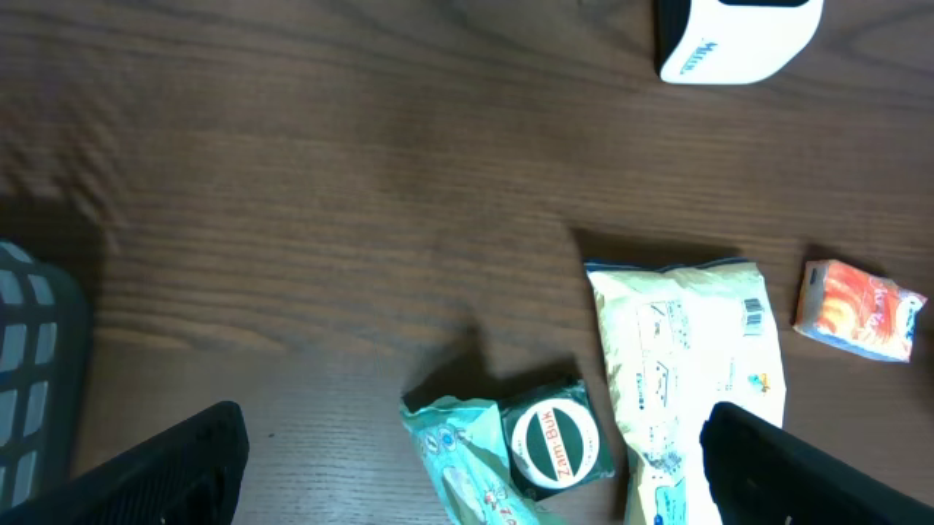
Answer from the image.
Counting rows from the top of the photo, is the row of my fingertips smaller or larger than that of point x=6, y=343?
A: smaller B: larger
B
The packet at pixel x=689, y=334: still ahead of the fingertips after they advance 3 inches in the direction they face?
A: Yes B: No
A
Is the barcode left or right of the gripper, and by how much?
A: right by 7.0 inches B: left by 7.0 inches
A
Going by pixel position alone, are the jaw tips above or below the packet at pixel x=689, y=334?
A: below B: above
A
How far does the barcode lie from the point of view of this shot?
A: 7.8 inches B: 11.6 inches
B
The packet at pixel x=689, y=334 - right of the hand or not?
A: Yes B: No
A
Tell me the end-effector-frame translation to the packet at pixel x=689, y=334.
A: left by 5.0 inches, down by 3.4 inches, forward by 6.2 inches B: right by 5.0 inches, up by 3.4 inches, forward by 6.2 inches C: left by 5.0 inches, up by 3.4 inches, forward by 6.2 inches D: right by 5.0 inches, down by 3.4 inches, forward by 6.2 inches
D
